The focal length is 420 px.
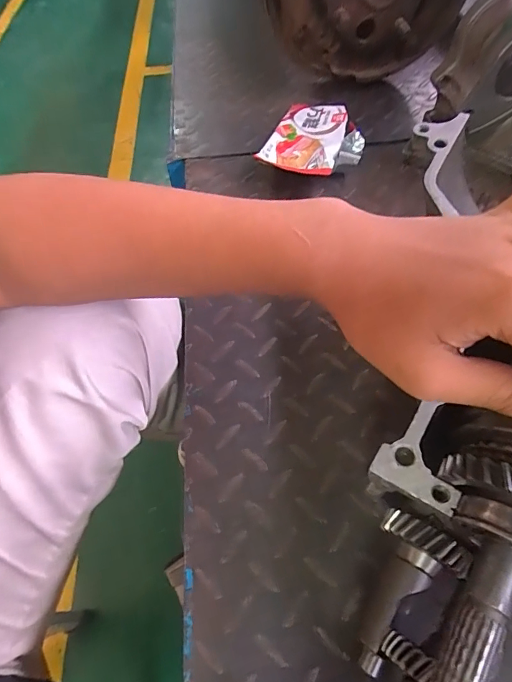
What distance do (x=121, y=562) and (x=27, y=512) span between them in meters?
0.687

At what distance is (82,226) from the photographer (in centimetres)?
25.6

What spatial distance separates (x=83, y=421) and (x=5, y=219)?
14.6 centimetres

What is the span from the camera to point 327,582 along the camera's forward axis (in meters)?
0.281

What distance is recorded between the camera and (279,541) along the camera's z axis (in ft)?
0.967

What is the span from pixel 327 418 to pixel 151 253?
0.192m

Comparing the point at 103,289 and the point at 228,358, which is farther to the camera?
the point at 228,358

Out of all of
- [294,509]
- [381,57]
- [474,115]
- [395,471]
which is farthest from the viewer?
[381,57]

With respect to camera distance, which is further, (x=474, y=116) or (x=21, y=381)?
(x=474, y=116)

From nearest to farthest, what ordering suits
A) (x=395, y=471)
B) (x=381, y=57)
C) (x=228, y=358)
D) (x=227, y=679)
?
(x=395, y=471), (x=227, y=679), (x=228, y=358), (x=381, y=57)

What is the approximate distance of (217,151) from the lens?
1.693 ft

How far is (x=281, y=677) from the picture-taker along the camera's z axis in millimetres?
254

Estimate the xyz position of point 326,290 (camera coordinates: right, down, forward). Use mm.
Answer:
(35, -25, 209)

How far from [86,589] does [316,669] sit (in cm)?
79.7

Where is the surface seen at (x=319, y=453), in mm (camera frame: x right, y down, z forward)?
(50, 88, 327)

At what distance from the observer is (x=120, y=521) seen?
0.940m

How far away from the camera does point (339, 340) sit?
1.238 feet

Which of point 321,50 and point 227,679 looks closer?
point 227,679

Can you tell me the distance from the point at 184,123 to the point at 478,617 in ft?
2.037

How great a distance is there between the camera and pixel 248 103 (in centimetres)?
60.4

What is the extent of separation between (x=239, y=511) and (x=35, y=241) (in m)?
0.229

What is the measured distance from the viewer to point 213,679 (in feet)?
0.834

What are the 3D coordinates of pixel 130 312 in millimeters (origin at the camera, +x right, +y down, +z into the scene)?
(-93, -21, 308)
